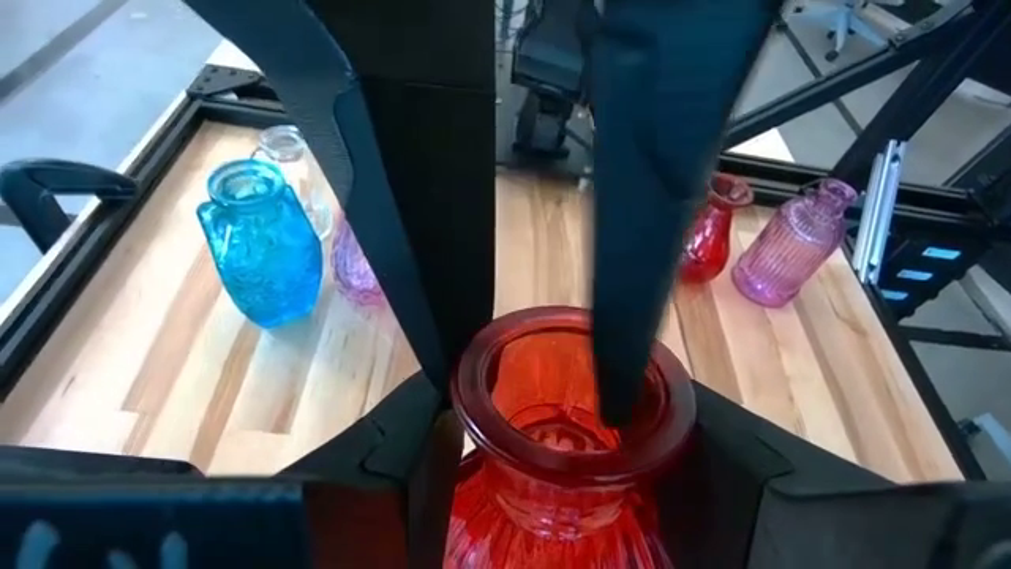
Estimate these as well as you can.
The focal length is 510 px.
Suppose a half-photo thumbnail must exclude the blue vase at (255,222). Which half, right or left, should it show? right
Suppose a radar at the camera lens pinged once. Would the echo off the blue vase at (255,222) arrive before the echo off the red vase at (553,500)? no
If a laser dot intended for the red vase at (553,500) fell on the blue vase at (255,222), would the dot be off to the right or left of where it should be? left
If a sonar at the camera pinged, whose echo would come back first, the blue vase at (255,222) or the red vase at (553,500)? the red vase
